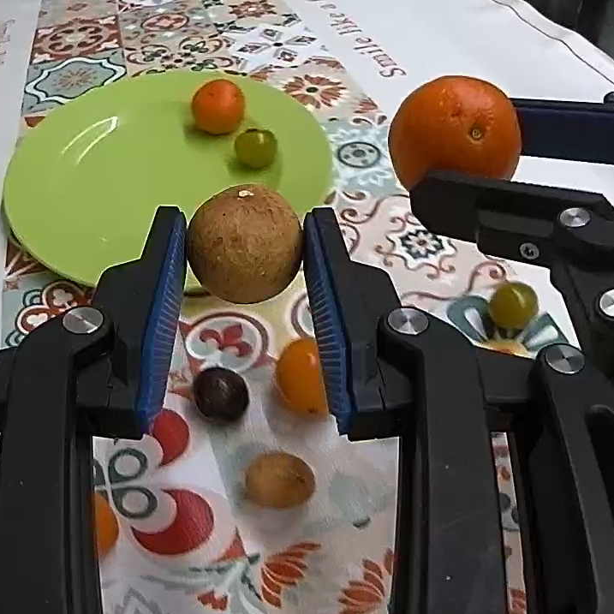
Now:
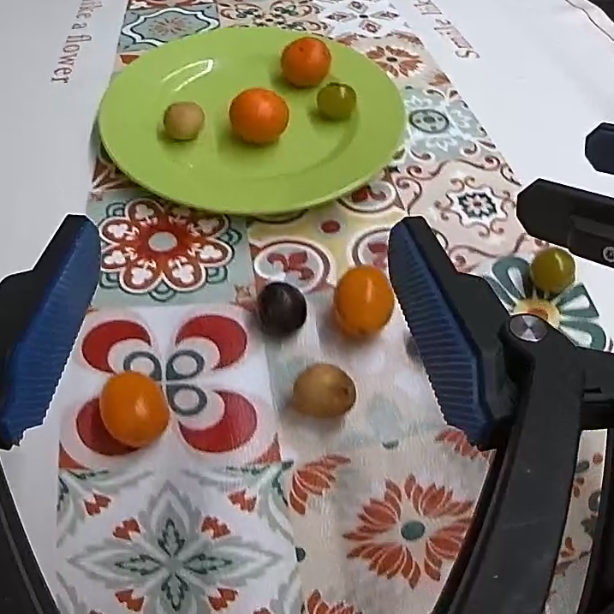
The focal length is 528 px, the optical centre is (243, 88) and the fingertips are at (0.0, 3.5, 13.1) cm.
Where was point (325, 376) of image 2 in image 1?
[276, 469]
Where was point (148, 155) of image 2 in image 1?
[58, 232]
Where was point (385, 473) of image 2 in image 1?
[360, 552]
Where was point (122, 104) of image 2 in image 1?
[28, 174]
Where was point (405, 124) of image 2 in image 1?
[333, 162]
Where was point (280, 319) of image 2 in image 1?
[220, 409]
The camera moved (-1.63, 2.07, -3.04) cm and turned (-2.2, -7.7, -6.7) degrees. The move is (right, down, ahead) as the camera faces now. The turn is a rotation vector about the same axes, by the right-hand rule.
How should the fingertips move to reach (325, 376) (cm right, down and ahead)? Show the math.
Match in image 1: (276, 469)
Lens distortion: too large to triangulate
Estimated depth ≈ 20.1 cm
Right of the camera ≈ 3.5 cm
Down from the camera ≈ 12.4 cm
From the fingertips = (right, down, depth) - fingertips = (3.5, 12.4, 20.1) - (0.0, 3.5, 13.1) = (3.5, 8.9, 7.0) cm
Between the fingers? no
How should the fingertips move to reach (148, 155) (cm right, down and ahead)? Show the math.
Match in image 1: (58, 232)
Lens distortion: too large to triangulate
Estimated depth ≈ 34.0 cm
Right of the camera = (x - centre x) · depth / focal length = (148 - 243) · 34.0 / 528 = -6.1 cm
Down from the camera = (y - centre y) · depth / focal length = (155 - 88) · 34.0 / 528 = 4.3 cm
From the fingertips = (right, down, depth) - fingertips = (-6.1, 4.3, 34.0) - (0.0, 3.5, 13.1) = (-6.1, 0.8, 20.9) cm
Between the fingers? no
